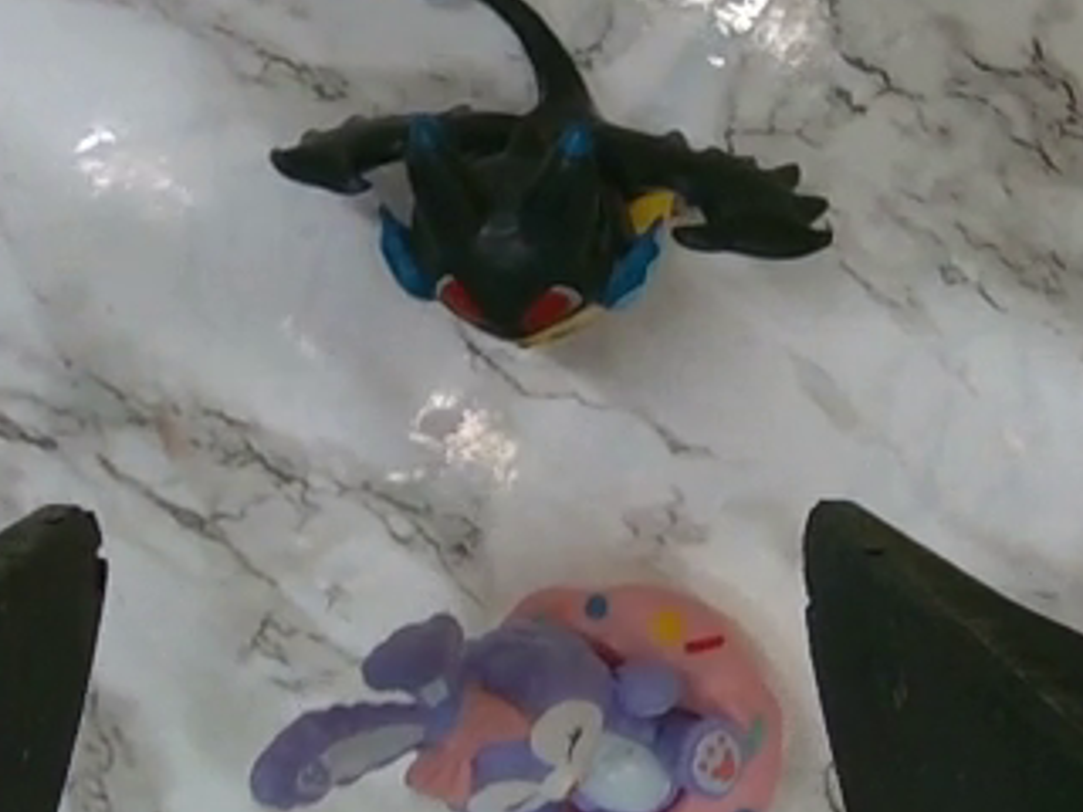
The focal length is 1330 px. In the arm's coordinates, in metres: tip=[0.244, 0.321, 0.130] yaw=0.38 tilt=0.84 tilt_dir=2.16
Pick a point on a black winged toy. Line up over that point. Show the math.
Black winged toy: pixel (543, 221)
Where the gripper would land: (603, 426)
Offset right in the picture: about 0.000 m
Offset up in the picture: about 0.038 m
Picture right, in the arm's axes = (cos(yaw), sin(yaw)) = (cos(0.38), sin(0.38)) = (0.929, 0.371)
Picture up, in the arm's axes = (-sin(yaw), cos(yaw)) = (-0.371, 0.929)
Move = offset right * picture right + offset up * picture up = 0.000 * (0.929, 0.371) + 0.038 * (-0.371, 0.929) = (-0.014, 0.035) m
Target = tip + move = (0.244, 0.321) + (-0.014, 0.035) = (0.230, 0.356) m
Distance to move = sqrt((-0.014)^2 + 0.035^2) = 0.038 m
Lined up to begin with (within 0.02 m)? 0.038 >= 0.02, so no
